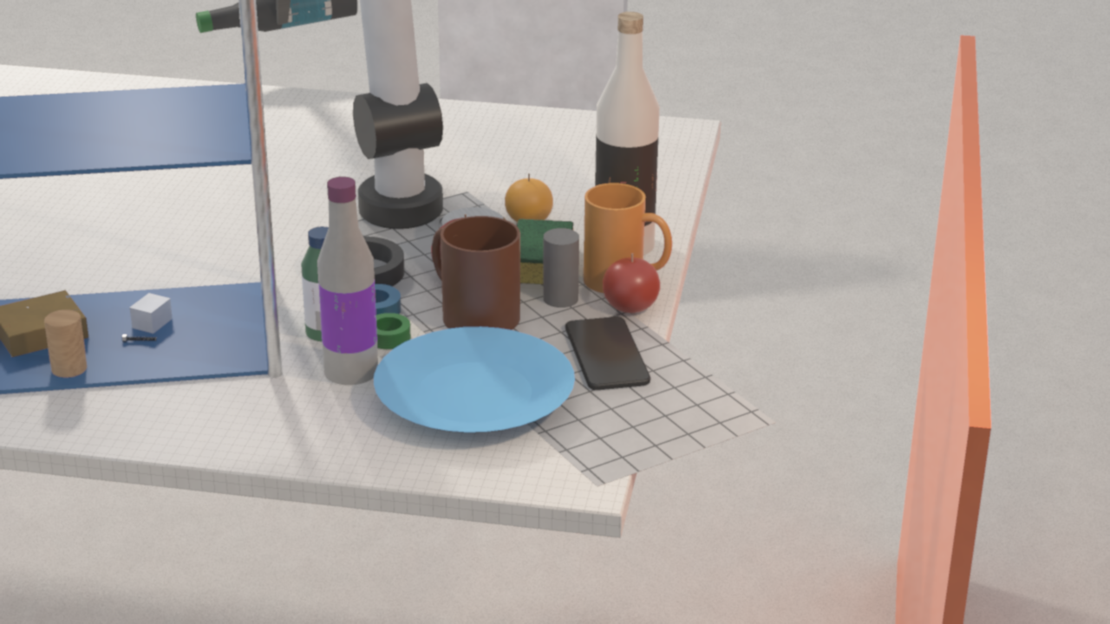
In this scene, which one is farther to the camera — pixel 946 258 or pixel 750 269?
pixel 750 269

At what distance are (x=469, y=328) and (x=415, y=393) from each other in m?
0.124

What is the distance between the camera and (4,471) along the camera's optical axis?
3244 millimetres

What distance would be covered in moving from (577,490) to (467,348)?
285mm

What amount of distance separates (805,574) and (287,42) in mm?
2522

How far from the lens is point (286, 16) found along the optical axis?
8.994ft

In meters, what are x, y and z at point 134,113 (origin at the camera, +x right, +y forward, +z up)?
(-0.458, 2.068, 0.217)

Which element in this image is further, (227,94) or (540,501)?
(227,94)

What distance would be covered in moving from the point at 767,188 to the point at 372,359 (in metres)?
2.284

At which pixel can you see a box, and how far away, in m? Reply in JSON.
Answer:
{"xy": [29, 321], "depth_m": 2.127}

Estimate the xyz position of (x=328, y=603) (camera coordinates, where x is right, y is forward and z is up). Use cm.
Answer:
(-35.1, 293.8, -45.1)

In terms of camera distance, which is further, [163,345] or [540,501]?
[163,345]

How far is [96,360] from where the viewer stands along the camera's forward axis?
6.912 ft

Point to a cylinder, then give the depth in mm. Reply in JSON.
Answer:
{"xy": [65, 343], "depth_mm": 2054}

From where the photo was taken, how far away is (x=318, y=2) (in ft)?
9.066

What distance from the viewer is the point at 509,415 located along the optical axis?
2017mm

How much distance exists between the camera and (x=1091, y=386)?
3.513 metres

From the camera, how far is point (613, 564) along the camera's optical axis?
3.029 m

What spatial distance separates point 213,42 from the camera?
4.974 meters
